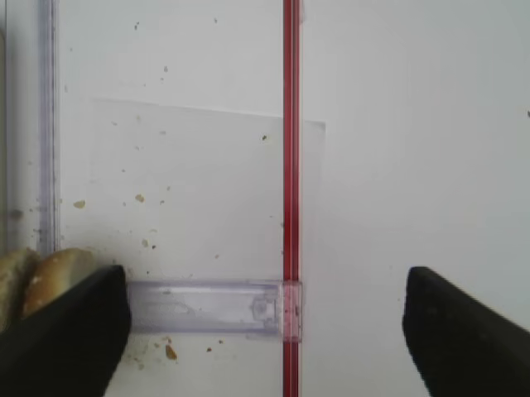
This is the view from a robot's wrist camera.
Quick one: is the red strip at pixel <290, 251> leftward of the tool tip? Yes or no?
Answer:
No.
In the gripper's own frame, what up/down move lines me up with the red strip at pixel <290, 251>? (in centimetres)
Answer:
Down: 6.5 cm.
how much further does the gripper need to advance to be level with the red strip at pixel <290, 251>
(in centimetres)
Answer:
Approx. 13.4 cm.
